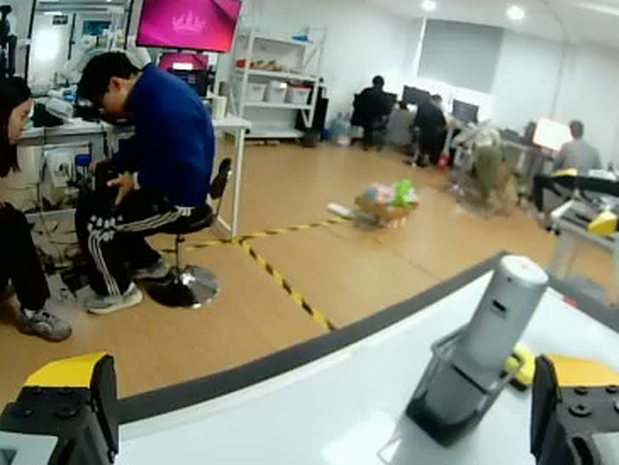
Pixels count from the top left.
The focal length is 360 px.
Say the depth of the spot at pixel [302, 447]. It's 29 cm away.
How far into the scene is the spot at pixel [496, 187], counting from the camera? It's 342 cm away.
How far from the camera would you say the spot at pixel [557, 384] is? It's 7 cm away.
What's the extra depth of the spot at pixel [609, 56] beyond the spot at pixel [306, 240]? The spot at pixel [609, 56] sits 57 cm further back.
